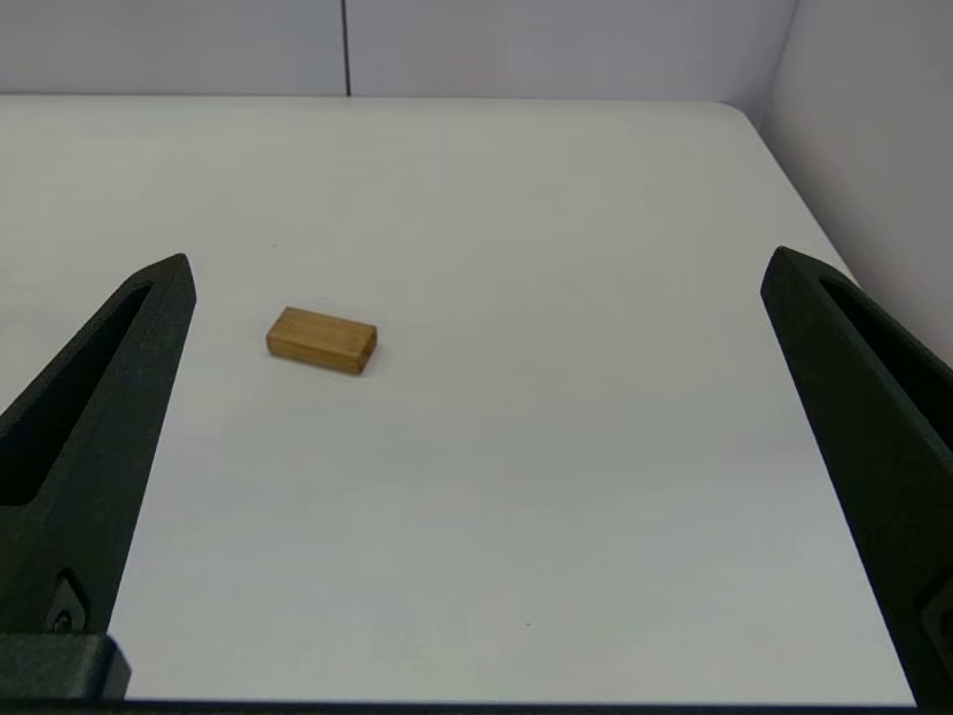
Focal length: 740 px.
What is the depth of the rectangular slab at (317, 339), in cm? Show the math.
Real size ~ 5.9 cm
Edges: (270, 329), (372, 352)
Size in pixels = sqrt((372 - 270)**2 + (352 - 329)**2) = 105 px
Depth = focal length * real size / size in pixels = 740 * 5.9 / 105 = 41.6 cm
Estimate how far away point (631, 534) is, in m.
0.323
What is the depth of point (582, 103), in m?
0.676
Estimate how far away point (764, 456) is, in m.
0.356
